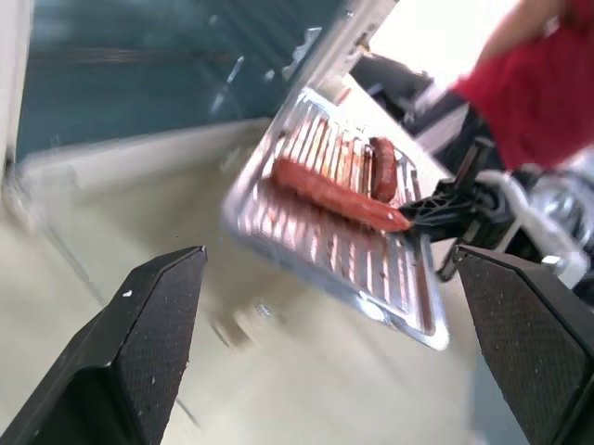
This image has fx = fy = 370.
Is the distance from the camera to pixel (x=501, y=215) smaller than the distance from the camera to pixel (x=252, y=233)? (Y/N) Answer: N
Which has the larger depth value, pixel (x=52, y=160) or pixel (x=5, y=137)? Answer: pixel (x=52, y=160)
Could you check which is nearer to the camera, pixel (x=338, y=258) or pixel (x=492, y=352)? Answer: pixel (x=492, y=352)
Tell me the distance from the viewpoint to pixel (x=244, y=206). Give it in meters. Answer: 0.190 metres
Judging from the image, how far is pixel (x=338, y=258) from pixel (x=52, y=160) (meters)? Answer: 0.166 metres
